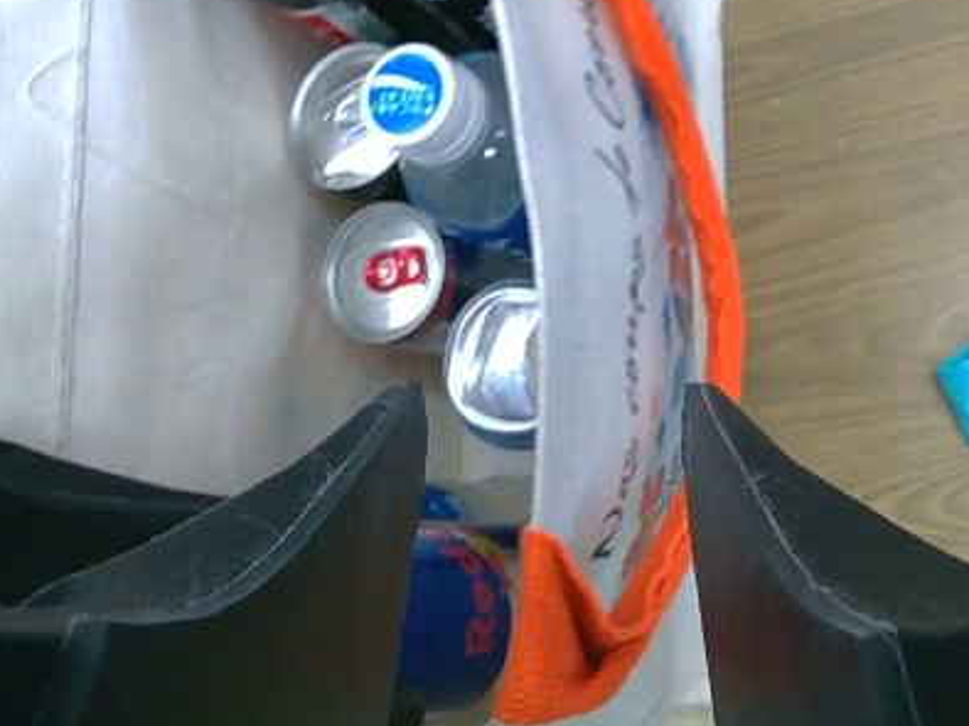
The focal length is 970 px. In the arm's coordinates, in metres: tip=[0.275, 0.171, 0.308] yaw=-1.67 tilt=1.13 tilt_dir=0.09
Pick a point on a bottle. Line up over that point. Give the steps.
Bottle: at (439, 107)
Going straight down, the gripper lands at: (833, 462)
Error right in the image ≈ -0.071 m
Error up in the image ≈ 0.092 m
Image right, in the arm's axes = (cos(yaw), sin(yaw)) = (cos(-1.67), sin(-1.67)) = (-0.099, -0.995)
Image up, in the arm's axes = (-sin(yaw), cos(yaw)) = (0.995, -0.099)
Move = error right · image right + error up · image up = -0.071 · (-0.099, -0.995) + 0.092 · (0.995, -0.099) = (0.099, 0.062) m
New position = tip + move = (0.275, 0.171) + (0.099, 0.062) = (0.374, 0.233) m
Length of the move = √(0.099² + 0.062²) = 0.117 m
Already lined up (within 0.02 m)? 0.117 ≥ 0.02, so no
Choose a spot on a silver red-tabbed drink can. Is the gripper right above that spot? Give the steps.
Silver red-tabbed drink can: at (389, 267)
Going straight down, the gripper lands at: (833, 462)
Error right in the image ≈ -0.134 m
Error up in the image ≈ 0.069 m
Image right, in the arm's axes = (cos(yaw), sin(yaw)) = (cos(-1.67), sin(-1.67)) = (-0.099, -0.995)
Image up, in the arm's axes = (-sin(yaw), cos(yaw)) = (0.995, -0.099)
Move = error right · image right + error up · image up = -0.134 · (-0.099, -0.995) + 0.069 · (0.995, -0.099) = (0.082, 0.126) m
New position = tip + move = (0.275, 0.171) + (0.082, 0.126) = (0.357, 0.297) m
Length of the move = √(0.082² + 0.126²) = 0.150 m
Lined up (within 0.02 m)? 0.150 ≥ 0.02, so no
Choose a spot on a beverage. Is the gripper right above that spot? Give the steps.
Beverage: at (493, 345)
Going straight down, the gripper lands at: (833, 462)
Error right in the image ≈ -0.084 m
Error up in the image ≈ 0.035 m
Image right, in the arm's axes = (cos(yaw), sin(yaw)) = (cos(-1.67), sin(-1.67)) = (-0.099, -0.995)
Image up, in the arm's axes = (-sin(yaw), cos(yaw)) = (0.995, -0.099)
Move = error right · image right + error up · image up = -0.084 · (-0.099, -0.995) + 0.035 · (0.995, -0.099) = (0.043, 0.080) m
New position = tip + move = (0.275, 0.171) + (0.043, 0.080) = (0.318, 0.251) m
Length of the move = √(0.043² + 0.080²) = 0.091 m
Lined up (within 0.02 m)? 0.091 ≥ 0.02, so no
